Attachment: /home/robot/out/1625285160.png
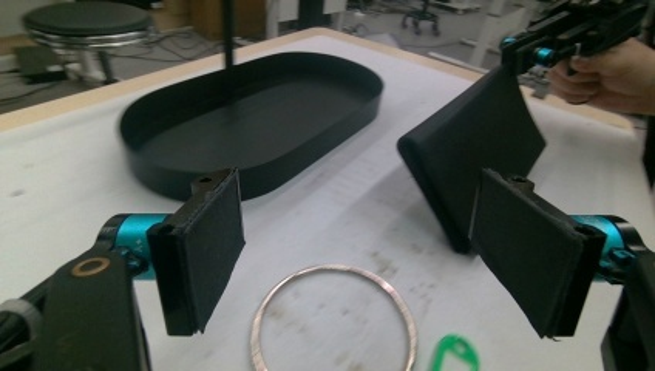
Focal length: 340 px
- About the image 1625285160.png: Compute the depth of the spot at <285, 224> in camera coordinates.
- 9.5 inches
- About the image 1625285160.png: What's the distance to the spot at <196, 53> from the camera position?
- 85.4 inches
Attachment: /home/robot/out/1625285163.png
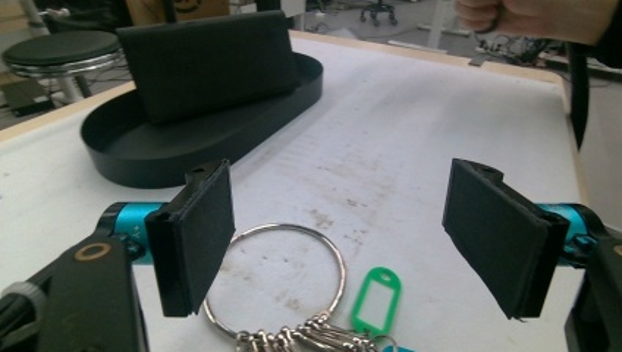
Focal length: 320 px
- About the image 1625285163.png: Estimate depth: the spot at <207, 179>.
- 3.5 inches
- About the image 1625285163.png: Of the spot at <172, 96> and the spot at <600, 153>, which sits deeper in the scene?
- The spot at <600, 153>
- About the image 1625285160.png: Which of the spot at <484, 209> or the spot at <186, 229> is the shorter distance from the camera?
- The spot at <186, 229>
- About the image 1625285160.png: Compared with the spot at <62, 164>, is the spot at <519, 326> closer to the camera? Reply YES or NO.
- YES
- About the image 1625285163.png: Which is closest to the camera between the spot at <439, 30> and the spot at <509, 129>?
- The spot at <509, 129>
